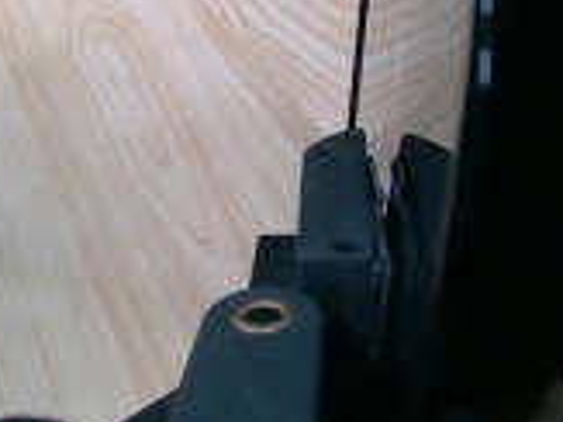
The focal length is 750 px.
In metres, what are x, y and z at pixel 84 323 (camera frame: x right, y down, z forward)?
(-0.068, 0.038, 0.274)

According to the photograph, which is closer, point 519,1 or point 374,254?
point 519,1

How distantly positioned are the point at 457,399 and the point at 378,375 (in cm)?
2.0

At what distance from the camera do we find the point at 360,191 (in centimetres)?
9.3

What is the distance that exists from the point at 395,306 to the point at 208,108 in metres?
0.258

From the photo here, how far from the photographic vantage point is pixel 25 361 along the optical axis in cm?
27.0

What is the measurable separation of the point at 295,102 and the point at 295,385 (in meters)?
0.260

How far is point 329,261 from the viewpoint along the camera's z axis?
80 mm

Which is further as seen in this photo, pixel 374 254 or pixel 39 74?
pixel 39 74

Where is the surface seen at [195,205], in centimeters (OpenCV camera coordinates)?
(-3.2, -0.3, 29.5)

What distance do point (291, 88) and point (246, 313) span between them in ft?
0.842

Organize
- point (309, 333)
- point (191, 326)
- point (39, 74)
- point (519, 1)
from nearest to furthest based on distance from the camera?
point (519, 1) < point (309, 333) < point (191, 326) < point (39, 74)

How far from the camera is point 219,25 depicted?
0.361 meters

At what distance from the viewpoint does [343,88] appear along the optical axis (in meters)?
0.317

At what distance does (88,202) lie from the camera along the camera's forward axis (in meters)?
0.309

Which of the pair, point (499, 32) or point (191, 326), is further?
point (191, 326)

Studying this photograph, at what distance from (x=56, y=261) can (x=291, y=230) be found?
91 mm

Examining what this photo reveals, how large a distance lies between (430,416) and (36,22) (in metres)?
0.384

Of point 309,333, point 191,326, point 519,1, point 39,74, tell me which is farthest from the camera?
point 39,74

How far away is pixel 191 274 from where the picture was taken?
0.905 ft

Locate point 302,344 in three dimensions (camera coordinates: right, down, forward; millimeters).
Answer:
(2, 12, 70)

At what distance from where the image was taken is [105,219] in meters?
0.302

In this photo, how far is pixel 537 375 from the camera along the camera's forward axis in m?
0.056
